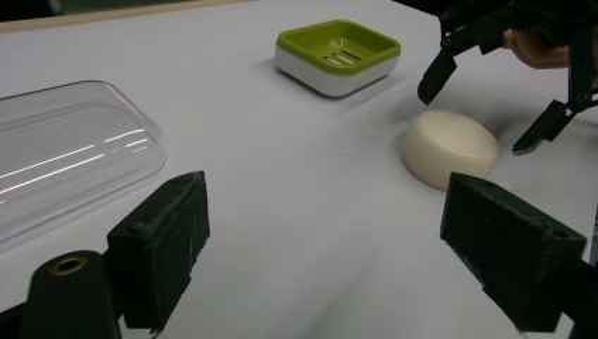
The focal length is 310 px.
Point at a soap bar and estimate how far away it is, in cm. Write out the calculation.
Pixel: (449, 147)
Edges: (408, 131), (489, 171)
Size in the image = √((489 − 408)² + (171 − 131)²) = 90 px
Real size ≈ 6.4 cm
Depth = focal length × real size / size in the image = 310 × 6.4 / 90 = 22.0 cm
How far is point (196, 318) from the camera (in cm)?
14.5
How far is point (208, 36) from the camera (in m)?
0.369
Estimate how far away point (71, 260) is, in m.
0.061
